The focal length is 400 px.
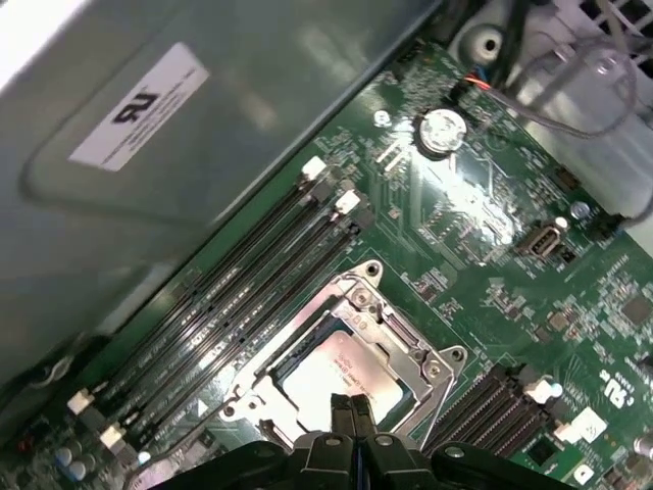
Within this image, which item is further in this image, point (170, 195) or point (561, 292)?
point (561, 292)

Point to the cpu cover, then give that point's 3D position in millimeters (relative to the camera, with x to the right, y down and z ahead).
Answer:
(402, 336), at (34, 39, 181)

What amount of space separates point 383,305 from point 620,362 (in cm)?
11.5

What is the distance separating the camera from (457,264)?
18.7 cm

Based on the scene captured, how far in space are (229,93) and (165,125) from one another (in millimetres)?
20

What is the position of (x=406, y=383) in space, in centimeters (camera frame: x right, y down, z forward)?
(3.6, 6.0, 18.0)

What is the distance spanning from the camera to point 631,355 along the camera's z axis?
0.185 metres

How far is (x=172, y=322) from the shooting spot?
7.38 inches

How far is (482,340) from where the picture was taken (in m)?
0.187

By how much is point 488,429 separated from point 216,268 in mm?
144

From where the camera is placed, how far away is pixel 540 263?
0.186 meters

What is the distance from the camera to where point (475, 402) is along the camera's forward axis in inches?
7.20

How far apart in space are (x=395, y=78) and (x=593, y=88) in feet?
0.333

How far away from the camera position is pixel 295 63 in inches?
4.68

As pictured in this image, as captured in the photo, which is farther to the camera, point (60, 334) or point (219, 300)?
point (219, 300)

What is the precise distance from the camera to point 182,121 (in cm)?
9.5

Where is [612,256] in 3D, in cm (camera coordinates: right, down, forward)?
(13.3, 0.3, 18.6)

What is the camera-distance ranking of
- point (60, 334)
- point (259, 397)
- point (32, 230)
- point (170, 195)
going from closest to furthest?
point (32, 230), point (170, 195), point (60, 334), point (259, 397)
